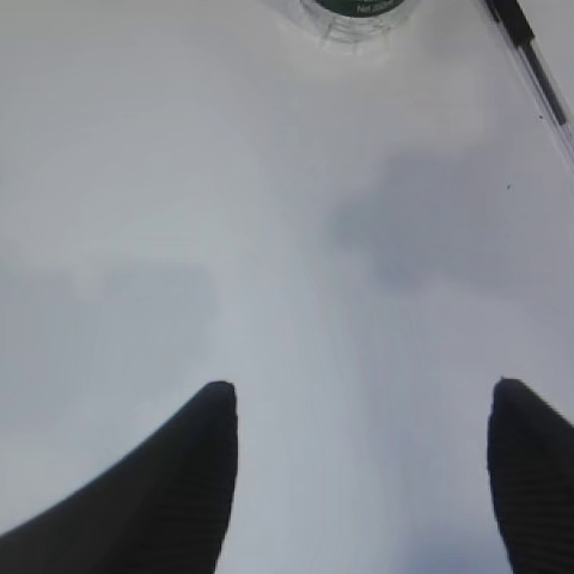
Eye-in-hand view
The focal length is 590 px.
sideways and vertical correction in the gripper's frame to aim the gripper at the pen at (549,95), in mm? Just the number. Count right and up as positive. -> [96, 47]
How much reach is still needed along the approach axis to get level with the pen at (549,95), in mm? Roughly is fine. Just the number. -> 210
